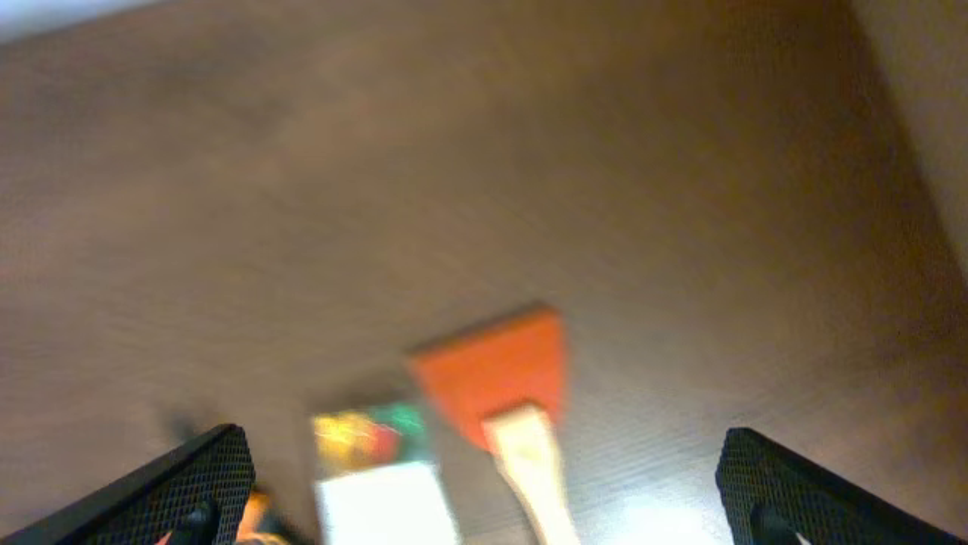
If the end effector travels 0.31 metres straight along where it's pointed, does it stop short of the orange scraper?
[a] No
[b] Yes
[a]
